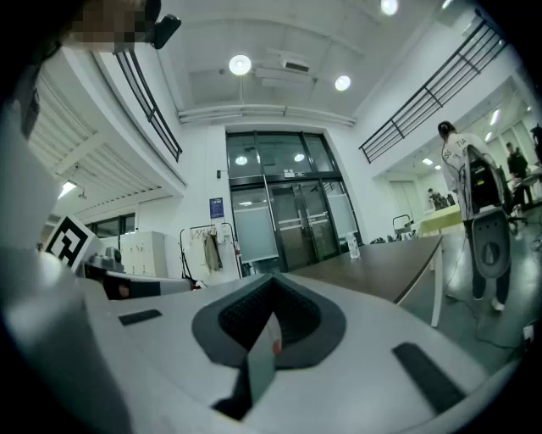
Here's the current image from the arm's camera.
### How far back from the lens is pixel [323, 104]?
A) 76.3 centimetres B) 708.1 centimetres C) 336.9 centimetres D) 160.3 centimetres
C

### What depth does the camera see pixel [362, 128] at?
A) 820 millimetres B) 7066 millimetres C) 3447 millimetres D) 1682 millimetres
C

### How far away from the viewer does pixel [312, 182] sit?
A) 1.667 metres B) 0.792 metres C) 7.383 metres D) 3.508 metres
D

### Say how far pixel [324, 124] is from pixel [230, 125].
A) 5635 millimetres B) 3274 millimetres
B

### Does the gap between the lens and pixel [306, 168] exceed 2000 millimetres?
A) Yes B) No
A

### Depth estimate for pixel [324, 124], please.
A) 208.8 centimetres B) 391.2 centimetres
B

